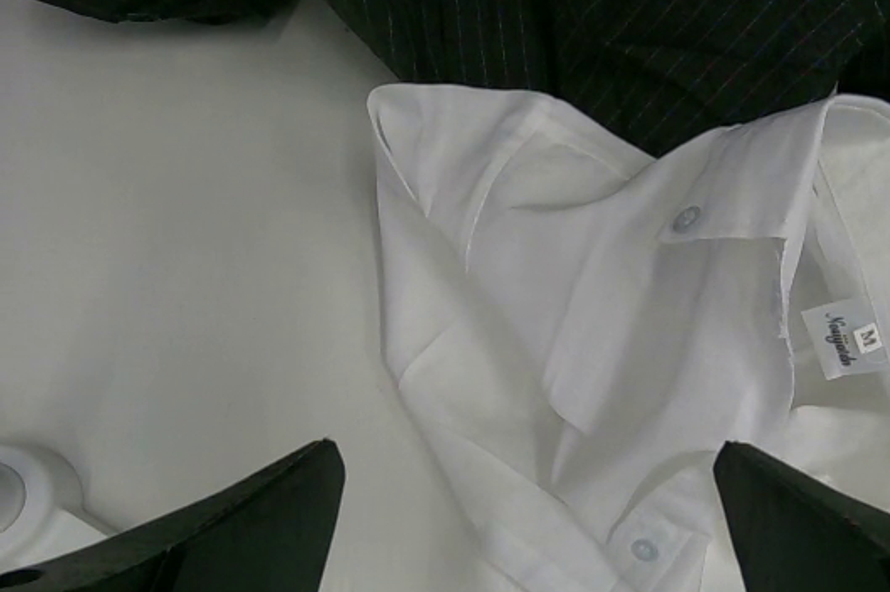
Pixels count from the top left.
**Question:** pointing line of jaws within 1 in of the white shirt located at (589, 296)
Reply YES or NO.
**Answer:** NO

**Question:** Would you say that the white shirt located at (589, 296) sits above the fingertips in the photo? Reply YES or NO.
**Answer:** YES

